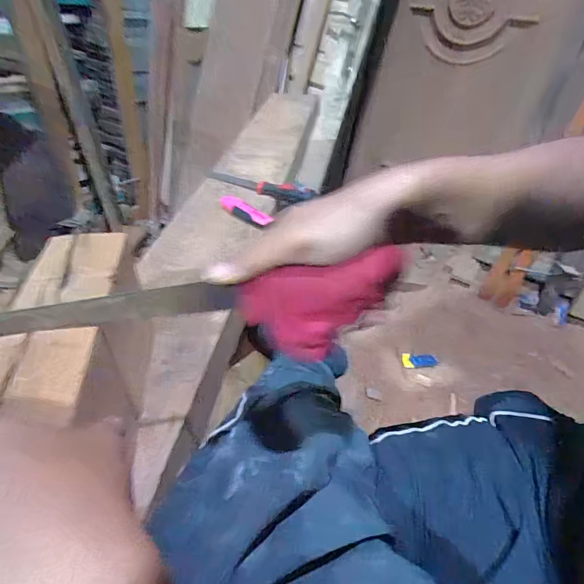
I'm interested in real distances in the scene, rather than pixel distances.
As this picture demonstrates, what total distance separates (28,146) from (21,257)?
535 millimetres

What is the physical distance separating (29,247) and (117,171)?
2.192 feet

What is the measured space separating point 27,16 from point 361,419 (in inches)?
73.60

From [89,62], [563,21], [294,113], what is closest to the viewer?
[294,113]

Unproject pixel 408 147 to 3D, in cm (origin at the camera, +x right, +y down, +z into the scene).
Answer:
(42.2, -52.4, 141.6)

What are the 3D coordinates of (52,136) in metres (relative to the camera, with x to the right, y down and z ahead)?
(-1.033, -0.670, 1.684)

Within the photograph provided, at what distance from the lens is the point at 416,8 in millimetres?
1474

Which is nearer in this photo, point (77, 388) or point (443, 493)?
point (77, 388)

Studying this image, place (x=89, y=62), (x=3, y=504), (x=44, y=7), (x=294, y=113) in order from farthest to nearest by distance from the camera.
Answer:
(x=89, y=62)
(x=44, y=7)
(x=294, y=113)
(x=3, y=504)

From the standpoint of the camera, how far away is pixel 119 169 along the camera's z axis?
78.29 inches

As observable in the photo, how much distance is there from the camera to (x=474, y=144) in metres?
1.510

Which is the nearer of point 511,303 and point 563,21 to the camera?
point 563,21

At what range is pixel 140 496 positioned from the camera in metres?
0.286

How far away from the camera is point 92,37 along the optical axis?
1673 millimetres

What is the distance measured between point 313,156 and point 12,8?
1210 millimetres

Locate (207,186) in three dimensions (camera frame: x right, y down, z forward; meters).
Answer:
(-0.145, -0.182, 0.674)

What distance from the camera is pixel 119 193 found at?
204.5cm

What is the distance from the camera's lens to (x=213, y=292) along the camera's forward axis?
0.253 meters

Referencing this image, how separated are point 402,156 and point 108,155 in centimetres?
143.8

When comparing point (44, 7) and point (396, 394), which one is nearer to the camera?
point (396, 394)

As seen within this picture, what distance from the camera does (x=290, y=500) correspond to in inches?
10.20

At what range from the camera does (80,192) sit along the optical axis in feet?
6.138

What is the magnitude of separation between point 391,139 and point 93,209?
4.769 ft
